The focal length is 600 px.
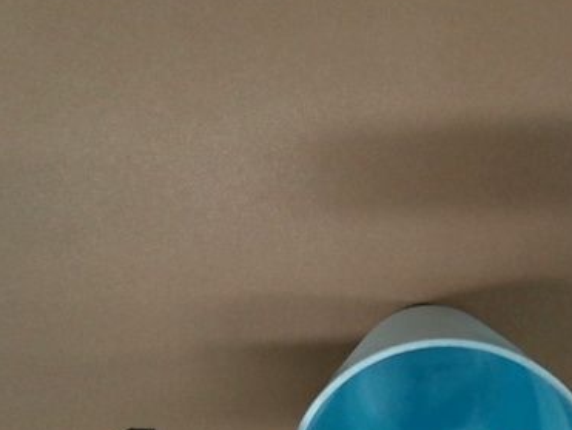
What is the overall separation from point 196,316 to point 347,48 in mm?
113

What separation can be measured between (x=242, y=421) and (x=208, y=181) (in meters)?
0.091

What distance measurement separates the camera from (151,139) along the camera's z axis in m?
0.228

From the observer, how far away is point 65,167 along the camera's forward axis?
0.771 feet

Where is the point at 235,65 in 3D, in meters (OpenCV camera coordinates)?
(-0.018, -0.053, 0.220)

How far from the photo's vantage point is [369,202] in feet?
0.702

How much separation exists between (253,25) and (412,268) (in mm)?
104

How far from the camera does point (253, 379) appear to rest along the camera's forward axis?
0.226 m

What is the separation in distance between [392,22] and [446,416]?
0.472 feet

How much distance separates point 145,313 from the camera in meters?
0.233

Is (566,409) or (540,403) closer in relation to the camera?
(566,409)

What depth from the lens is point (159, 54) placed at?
0.740ft

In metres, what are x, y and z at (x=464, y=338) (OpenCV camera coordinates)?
(0.045, 0.031, 0.145)

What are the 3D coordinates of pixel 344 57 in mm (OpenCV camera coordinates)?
(21, -56, 213)

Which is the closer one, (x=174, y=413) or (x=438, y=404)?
(x=438, y=404)

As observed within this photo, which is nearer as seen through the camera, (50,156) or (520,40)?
(520,40)

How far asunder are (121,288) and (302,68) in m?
0.106

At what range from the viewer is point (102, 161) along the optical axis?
23.2 centimetres

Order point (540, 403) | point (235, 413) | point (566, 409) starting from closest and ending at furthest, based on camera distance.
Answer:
point (566, 409) < point (540, 403) < point (235, 413)

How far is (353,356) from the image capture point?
16.4 centimetres

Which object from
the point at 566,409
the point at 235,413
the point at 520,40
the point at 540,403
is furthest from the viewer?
the point at 235,413

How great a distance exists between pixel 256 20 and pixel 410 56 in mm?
56

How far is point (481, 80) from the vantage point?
0.204 metres
